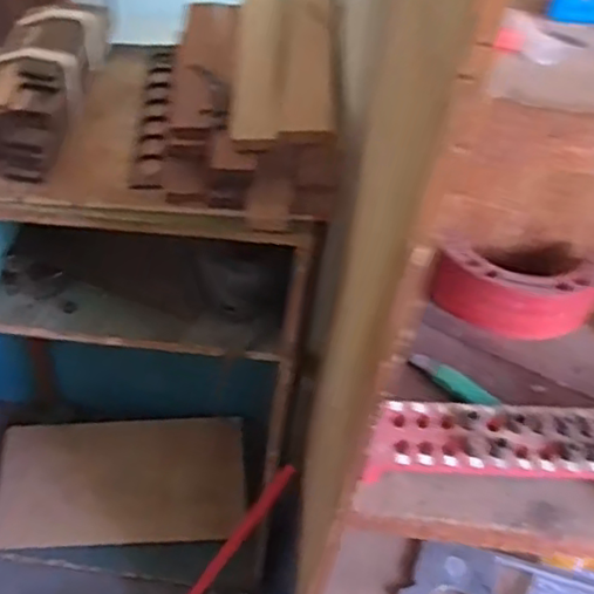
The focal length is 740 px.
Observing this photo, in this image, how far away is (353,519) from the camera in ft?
2.632

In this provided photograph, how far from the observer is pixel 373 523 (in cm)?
80.6

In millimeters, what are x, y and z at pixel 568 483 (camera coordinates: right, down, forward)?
(277, 197, 788)

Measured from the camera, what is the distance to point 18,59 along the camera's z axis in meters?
1.054

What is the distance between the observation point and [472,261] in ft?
3.168

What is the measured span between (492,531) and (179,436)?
1196mm

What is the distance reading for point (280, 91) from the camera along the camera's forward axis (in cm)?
98.4

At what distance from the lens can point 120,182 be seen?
1016 mm

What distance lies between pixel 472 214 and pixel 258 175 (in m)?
0.282

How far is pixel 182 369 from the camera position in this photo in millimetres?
1803

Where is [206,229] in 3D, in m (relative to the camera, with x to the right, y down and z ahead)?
(-0.128, -0.088, 1.015)

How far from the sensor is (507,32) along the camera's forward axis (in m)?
0.514

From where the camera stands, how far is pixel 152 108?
114.9 cm

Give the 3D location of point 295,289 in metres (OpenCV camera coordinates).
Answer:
(-0.008, -0.005, 1.069)
